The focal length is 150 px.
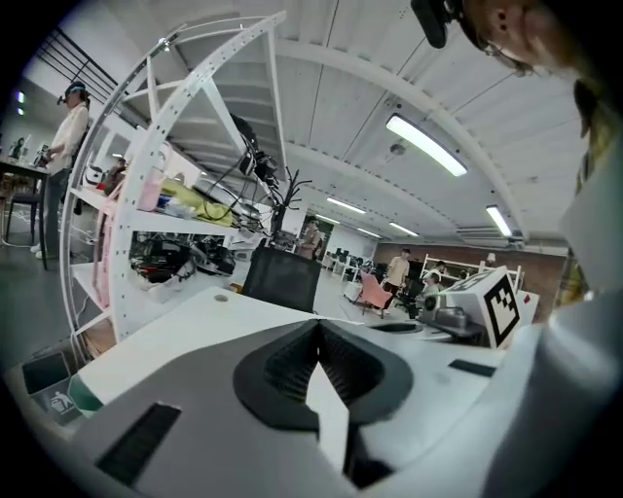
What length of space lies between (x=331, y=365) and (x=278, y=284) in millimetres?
923

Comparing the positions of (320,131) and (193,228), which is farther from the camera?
(320,131)

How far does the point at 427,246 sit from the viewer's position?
441.4cm

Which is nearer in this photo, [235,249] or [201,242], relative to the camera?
[201,242]

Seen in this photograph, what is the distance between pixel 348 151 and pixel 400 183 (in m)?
1.335

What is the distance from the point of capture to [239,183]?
1295 millimetres

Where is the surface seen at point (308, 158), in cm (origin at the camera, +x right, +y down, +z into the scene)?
(-12.6, -181.8, 272.7)

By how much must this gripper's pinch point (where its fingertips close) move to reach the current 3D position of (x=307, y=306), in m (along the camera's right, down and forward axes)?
(-0.057, 0.351, 0.849)

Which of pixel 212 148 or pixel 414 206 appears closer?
pixel 212 148

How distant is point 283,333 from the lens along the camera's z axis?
0.270ft

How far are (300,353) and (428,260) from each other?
5.577 meters

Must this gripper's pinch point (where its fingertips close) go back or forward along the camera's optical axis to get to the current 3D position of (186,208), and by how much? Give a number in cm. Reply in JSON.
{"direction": "forward", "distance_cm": 34.2}

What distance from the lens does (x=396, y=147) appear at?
57.82 inches

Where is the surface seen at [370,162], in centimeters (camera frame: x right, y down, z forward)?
(108.0, -163.3, 251.9)

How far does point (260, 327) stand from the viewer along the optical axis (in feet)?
1.517

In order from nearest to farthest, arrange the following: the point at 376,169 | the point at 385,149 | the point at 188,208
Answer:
the point at 188,208 < the point at 385,149 < the point at 376,169

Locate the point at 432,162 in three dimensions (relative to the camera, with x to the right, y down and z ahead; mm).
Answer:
(1902, -1362, 1800)

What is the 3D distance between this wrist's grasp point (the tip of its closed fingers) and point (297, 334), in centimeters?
3.2

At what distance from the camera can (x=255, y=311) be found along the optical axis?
54.5cm

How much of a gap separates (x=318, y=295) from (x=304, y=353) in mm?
3471

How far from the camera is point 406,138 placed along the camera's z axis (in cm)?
127.6

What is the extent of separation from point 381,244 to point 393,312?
2.565 metres

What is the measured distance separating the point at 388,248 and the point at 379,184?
2.772 metres

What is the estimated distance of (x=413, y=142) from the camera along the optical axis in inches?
50.53

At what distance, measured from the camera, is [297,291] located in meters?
0.978

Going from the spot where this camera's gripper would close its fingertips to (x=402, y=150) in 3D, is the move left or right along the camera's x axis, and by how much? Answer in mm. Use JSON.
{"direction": "right", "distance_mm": 1075}

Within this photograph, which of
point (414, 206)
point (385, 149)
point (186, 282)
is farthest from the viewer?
point (414, 206)
